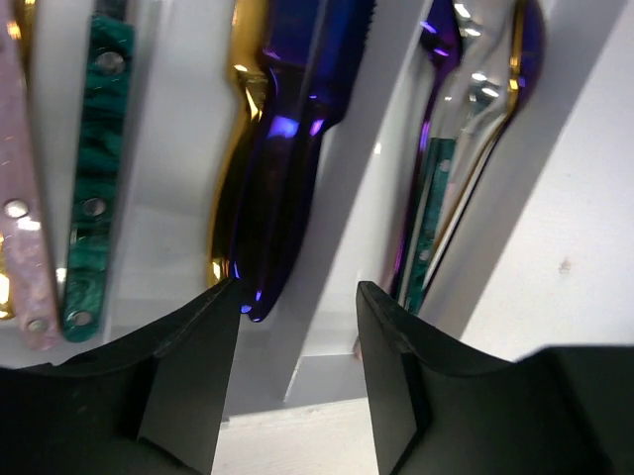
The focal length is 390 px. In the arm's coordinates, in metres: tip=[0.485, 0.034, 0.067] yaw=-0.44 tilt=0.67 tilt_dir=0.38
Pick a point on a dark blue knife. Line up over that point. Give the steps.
Dark blue knife: pixel (288, 148)
Going straight down, the gripper lands at: (271, 259)
Gap right in the picture ≈ 0.009 m
Gap up in the picture ≈ 0.047 m
Picture right, in the arm's axes = (cos(yaw), sin(yaw)) = (cos(-0.44), sin(-0.44)) = (0.905, -0.426)
Picture up, in the arm's axes = (-sin(yaw), cos(yaw)) = (0.426, 0.905)
Move = gap right × picture right + gap up × picture up = 0.009 × (0.905, -0.426) + 0.047 × (0.426, 0.905) = (0.028, 0.039) m
Target = tip + move = (0.485, 0.034) + (0.028, 0.039) = (0.513, 0.073) m
Distance to move = √(0.028² + 0.039²) = 0.048 m
Lined up already (within 0.02 m)? 0.048 ≥ 0.02, so no
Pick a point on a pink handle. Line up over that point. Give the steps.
Pink handle: pixel (25, 248)
Going straight down, the gripper lands at: (271, 259)
Gap right in the picture ≈ -0.084 m
Gap up in the picture ≈ 0.024 m
Picture right, in the arm's axes = (cos(yaw), sin(yaw)) = (cos(-0.44), sin(-0.44)) = (0.905, -0.426)
Picture up, in the arm's axes = (-sin(yaw), cos(yaw)) = (0.426, 0.905)
Move = gap right × picture right + gap up × picture up = -0.084 × (0.905, -0.426) + 0.024 × (0.426, 0.905) = (-0.066, 0.058) m
Target = tip + move = (0.485, 0.034) + (-0.066, 0.058) = (0.419, 0.092) m
Distance to move = √((-0.066)² + 0.058²) = 0.088 m
Lined up already (within 0.02 m)? 0.088 ≥ 0.02, so no
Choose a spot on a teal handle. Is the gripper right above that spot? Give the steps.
Teal handle: pixel (94, 178)
Going straight down, the gripper lands at: (271, 259)
Gap right in the picture ≈ -0.061 m
Gap up in the picture ≈ 0.044 m
Picture right, in the arm's axes = (cos(yaw), sin(yaw)) = (cos(-0.44), sin(-0.44)) = (0.905, -0.426)
Picture up, in the arm's axes = (-sin(yaw), cos(yaw)) = (0.426, 0.905)
Move = gap right × picture right + gap up × picture up = -0.061 × (0.905, -0.426) + 0.044 × (0.426, 0.905) = (-0.036, 0.066) m
Target = tip + move = (0.485, 0.034) + (-0.036, 0.066) = (0.449, 0.100) m
Distance to move = √((-0.036)² + 0.066²) = 0.075 m
Lined up (within 0.02 m)? 0.075 ≥ 0.02, so no
